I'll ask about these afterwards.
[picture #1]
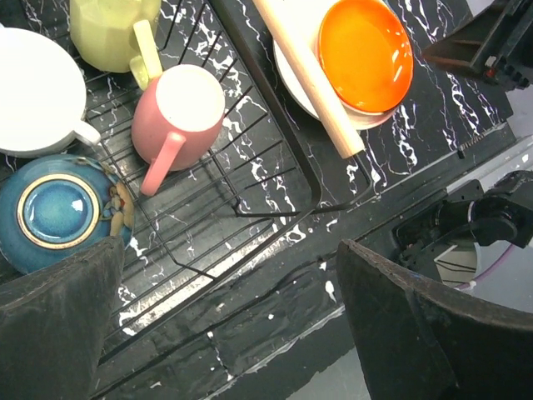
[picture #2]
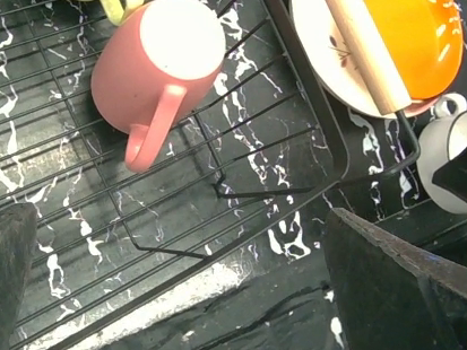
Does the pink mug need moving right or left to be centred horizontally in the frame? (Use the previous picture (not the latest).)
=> right
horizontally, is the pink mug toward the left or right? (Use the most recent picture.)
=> left
